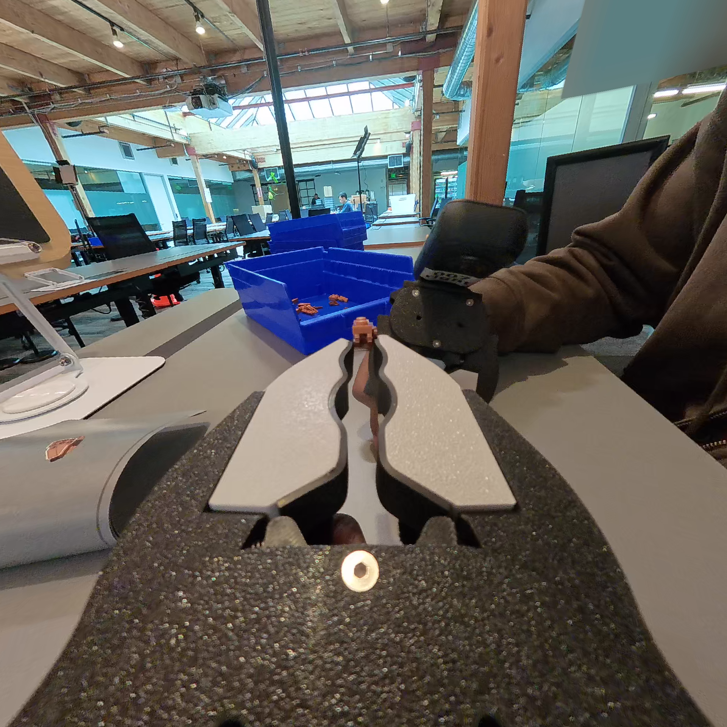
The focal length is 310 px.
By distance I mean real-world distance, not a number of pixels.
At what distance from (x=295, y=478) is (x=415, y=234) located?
1.992 metres

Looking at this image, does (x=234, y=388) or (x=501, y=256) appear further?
(x=234, y=388)

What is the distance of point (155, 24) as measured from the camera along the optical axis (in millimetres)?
3930

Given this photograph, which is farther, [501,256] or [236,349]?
[236,349]

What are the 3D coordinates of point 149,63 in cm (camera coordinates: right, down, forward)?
(-339.6, -475.9, 483.7)

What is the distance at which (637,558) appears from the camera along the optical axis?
16.4 centimetres

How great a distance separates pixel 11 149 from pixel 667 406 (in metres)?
0.804

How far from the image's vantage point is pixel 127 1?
3.580 m

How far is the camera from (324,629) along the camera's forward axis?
43 millimetres

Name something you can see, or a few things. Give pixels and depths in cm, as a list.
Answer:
- reddish-brown lego assembly (364, 332): 13.1 cm
- blue bin (275, 299): 41.4 cm

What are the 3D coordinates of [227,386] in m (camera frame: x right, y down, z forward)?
(-0.162, 0.027, 0.363)

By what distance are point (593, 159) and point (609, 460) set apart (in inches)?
36.18

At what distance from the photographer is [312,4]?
390.2 centimetres

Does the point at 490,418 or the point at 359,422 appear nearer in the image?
the point at 490,418

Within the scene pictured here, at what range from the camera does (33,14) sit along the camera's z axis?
3.621 metres

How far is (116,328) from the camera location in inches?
130.70

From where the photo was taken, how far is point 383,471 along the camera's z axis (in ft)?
0.237

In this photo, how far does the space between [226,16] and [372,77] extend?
6.955 ft
